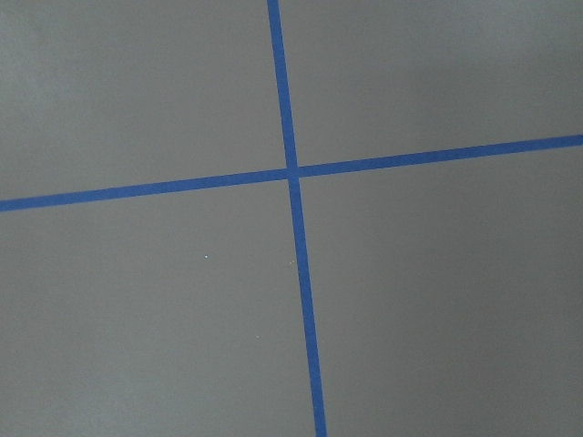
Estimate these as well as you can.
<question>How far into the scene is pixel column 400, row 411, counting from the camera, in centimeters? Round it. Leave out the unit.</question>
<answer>40</answer>
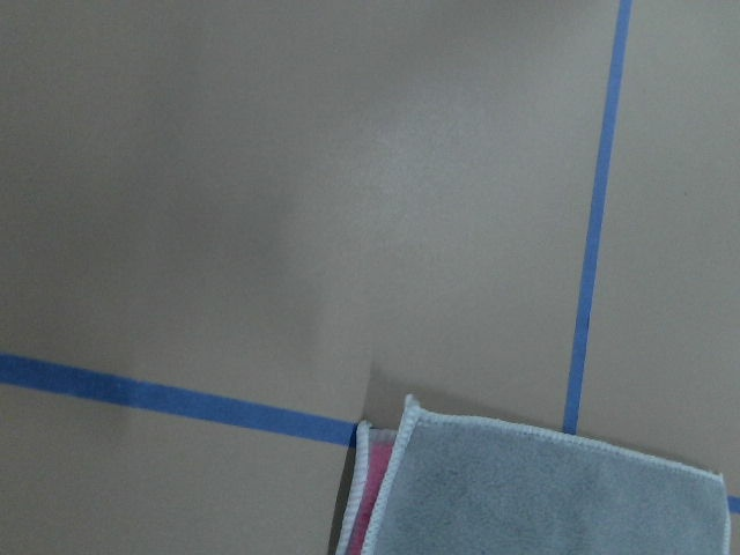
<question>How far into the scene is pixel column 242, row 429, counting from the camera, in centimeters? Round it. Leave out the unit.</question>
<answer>21</answer>
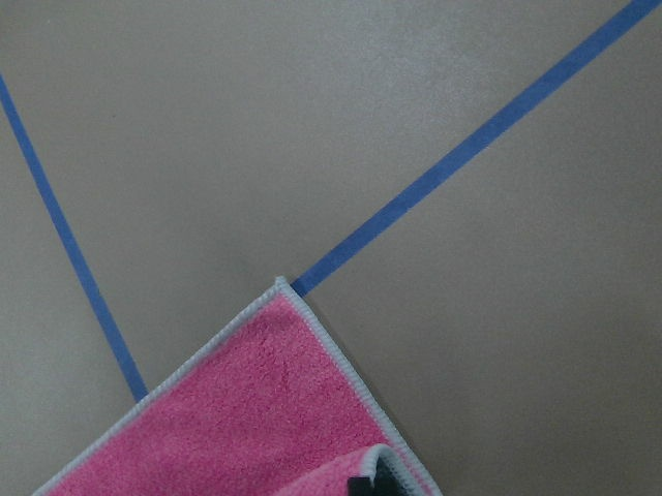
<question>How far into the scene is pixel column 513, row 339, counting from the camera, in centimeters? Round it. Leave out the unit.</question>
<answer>21</answer>
